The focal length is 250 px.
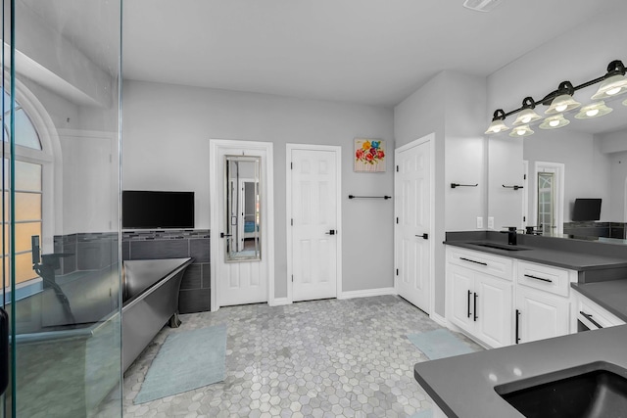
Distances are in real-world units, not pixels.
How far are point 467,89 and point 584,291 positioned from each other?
87.8 inches

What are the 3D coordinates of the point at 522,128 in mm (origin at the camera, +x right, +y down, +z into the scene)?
(1965, -755, 2375)

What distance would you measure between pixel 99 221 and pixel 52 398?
0.55 metres

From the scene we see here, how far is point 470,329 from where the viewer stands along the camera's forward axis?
2.34 m

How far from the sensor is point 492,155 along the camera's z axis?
2.73 m

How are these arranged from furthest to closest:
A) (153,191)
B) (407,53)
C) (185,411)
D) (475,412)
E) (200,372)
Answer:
1. (153,191)
2. (407,53)
3. (200,372)
4. (185,411)
5. (475,412)

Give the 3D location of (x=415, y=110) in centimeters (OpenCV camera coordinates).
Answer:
(129, -124, 318)

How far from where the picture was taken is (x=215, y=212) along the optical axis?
312 cm

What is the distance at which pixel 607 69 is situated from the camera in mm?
1731

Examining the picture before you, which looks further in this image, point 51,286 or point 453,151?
point 453,151

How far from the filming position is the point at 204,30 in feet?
7.00

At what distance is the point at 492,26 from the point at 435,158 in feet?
3.93

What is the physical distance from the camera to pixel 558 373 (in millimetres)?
604

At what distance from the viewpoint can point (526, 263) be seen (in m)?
1.88

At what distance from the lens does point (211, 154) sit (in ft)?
10.2

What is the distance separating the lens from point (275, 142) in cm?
331

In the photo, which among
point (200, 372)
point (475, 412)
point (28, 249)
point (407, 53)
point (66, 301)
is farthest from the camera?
point (407, 53)

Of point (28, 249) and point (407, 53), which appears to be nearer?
point (28, 249)

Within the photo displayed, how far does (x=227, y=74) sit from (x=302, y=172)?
1416mm

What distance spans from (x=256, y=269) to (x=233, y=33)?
8.51 feet

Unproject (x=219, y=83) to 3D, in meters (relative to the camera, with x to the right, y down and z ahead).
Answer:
(-1.12, -1.50, 3.02)

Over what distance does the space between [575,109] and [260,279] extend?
3579 millimetres

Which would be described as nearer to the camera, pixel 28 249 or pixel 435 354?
pixel 28 249
